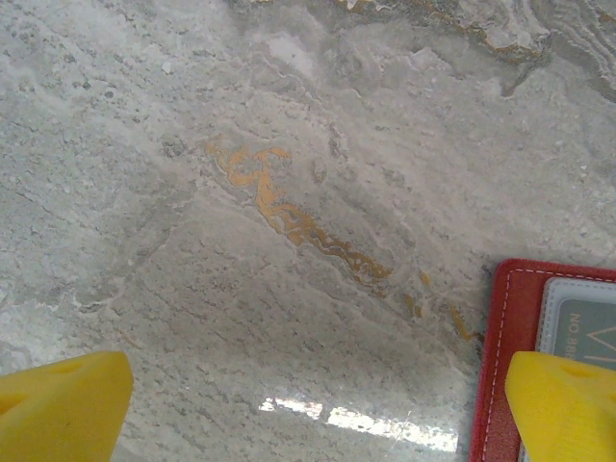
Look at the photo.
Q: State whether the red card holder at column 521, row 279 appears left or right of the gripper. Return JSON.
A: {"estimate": "right"}
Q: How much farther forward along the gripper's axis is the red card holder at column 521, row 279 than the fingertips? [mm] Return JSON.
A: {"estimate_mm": 31}
